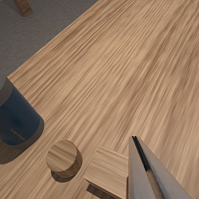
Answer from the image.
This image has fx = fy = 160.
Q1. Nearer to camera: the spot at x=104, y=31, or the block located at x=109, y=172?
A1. For the spot at x=104, y=31 versus the block located at x=109, y=172, closer to the camera is the block located at x=109, y=172.

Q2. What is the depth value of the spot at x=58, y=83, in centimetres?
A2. The spot at x=58, y=83 sits 32.4 cm from the camera.

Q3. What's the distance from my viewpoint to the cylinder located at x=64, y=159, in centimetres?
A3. Relative to the camera, the cylinder located at x=64, y=159 sits at a depth of 19.0 cm.

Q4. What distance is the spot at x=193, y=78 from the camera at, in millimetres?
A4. The z-distance from the camera to the spot at x=193, y=78 is 261 mm.

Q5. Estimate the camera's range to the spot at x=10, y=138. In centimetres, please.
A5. The spot at x=10, y=138 lies at roughly 21.6 cm from the camera.

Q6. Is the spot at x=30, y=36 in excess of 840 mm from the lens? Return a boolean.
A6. true

